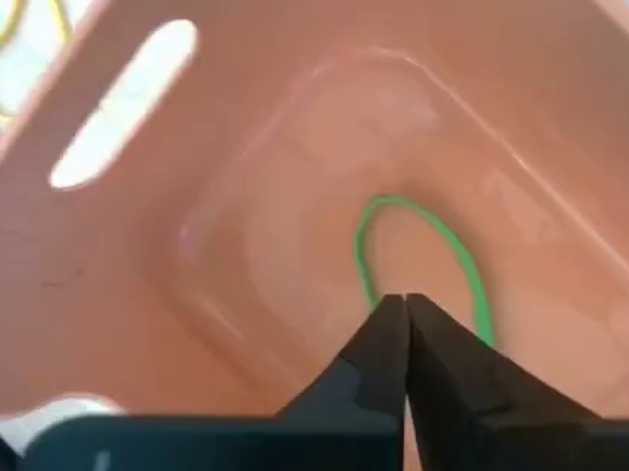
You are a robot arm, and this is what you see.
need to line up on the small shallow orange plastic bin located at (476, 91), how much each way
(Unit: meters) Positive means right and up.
[0.027, 0.046]
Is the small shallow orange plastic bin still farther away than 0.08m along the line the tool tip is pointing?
no
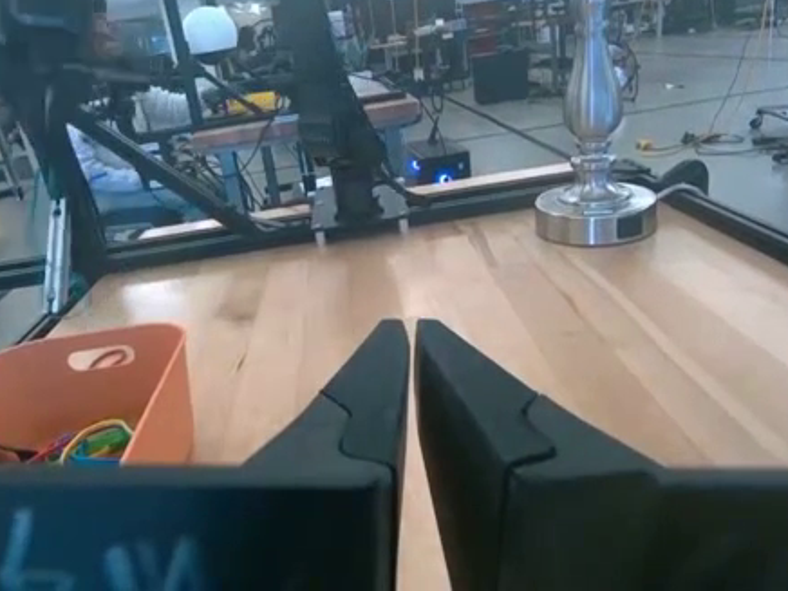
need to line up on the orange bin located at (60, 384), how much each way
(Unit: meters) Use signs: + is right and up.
[-0.214, -0.166]
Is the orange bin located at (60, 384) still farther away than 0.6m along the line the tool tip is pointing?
no
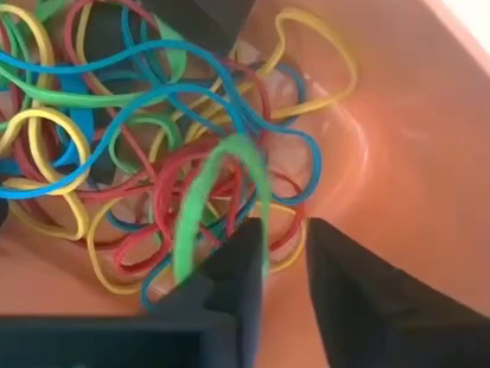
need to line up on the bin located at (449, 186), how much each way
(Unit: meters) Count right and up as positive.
[0.052, 0.009]
